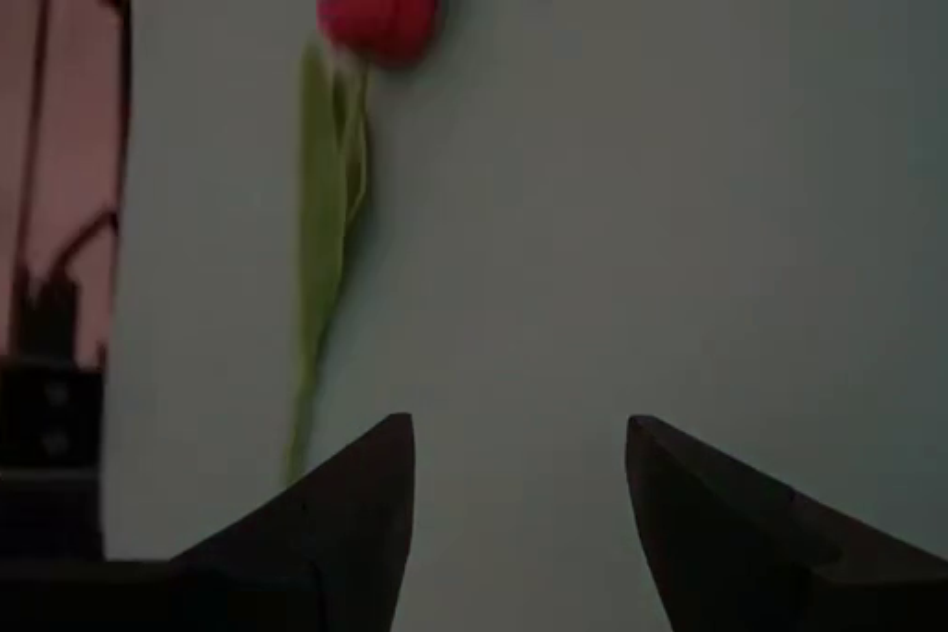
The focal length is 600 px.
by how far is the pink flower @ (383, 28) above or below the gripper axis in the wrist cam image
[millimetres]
up 80 mm
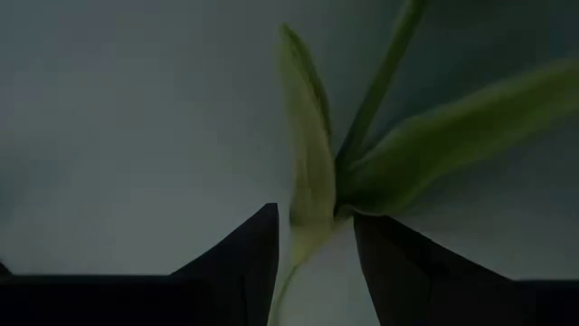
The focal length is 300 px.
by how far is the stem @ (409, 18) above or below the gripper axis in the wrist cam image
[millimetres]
up 64 mm
